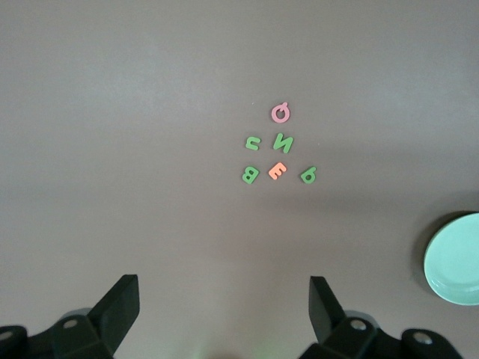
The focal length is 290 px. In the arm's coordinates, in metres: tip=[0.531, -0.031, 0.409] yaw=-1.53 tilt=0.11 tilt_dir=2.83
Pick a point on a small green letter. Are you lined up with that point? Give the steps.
Small green letter: pixel (250, 175)
Where the gripper would land: (244, 175)
Offset right in the picture ≈ 0.012 m
Offset up in the picture ≈ 0.000 m
Picture right, in the arm's axes = (cos(yaw), sin(yaw)) = (cos(-1.53), sin(-1.53)) = (0.041, -0.999)
Picture up, in the arm's axes = (-sin(yaw), cos(yaw)) = (0.999, 0.041)
Move = offset right × picture right + offset up × picture up = 0.012 × (0.041, -0.999) + 0.000 × (0.999, 0.041) = (0.000, -0.012) m
Goal = tip + move = (0.531, -0.031) + (0.000, -0.012) = (0.531, -0.043) m
Distance to move = √(0.000² + (-0.012)²) = 0.012 m
Lined up (within 0.02 m)? 0.012 < 0.02, so yes
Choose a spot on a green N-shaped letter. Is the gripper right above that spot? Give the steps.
Green N-shaped letter: pixel (280, 142)
Where the gripper would land: (244, 175)
Offset right in the picture ≈ 0.070 m
Offset up in the picture ≈ 0.062 m
Picture right, in the arm's axes = (cos(yaw), sin(yaw)) = (cos(-1.53), sin(-1.53)) = (0.041, -0.999)
Picture up, in the arm's axes = (-sin(yaw), cos(yaw)) = (0.999, 0.041)
Move = offset right × picture right + offset up × picture up = 0.070 × (0.041, -0.999) + 0.062 × (0.999, 0.041) = (0.065, -0.067) m
Goal = tip + move = (0.531, -0.031) + (0.065, -0.067) = (0.596, -0.098) m
Distance to move = √(0.065² + (-0.067)²) = 0.093 m
Lined up (within 0.02 m)? 0.093 ≥ 0.02, so no
